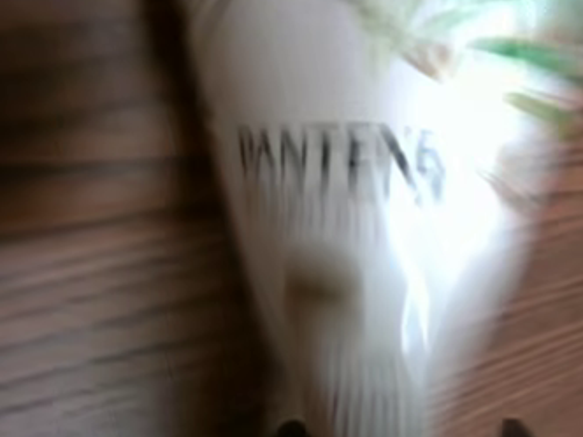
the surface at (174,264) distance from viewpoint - 12.1cm
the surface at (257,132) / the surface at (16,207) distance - 4.3cm
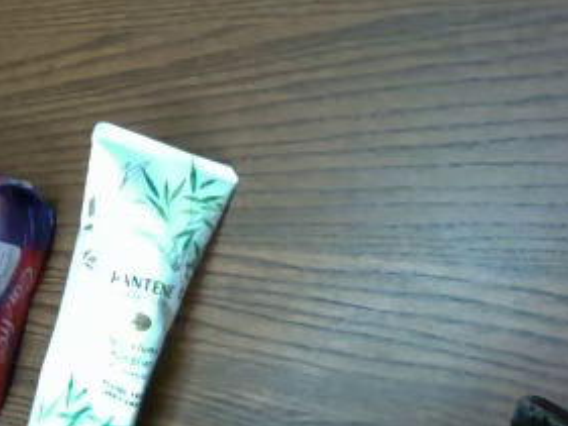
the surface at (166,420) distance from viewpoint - 32.1cm
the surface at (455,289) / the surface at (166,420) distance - 15.0cm
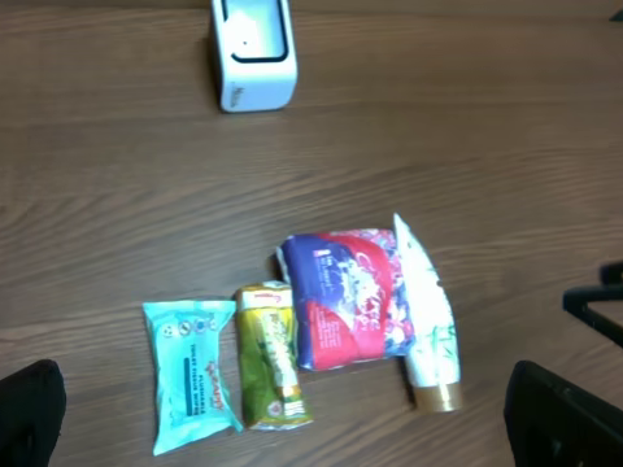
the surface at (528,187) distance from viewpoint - 63.8cm
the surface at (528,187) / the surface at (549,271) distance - 12.6cm
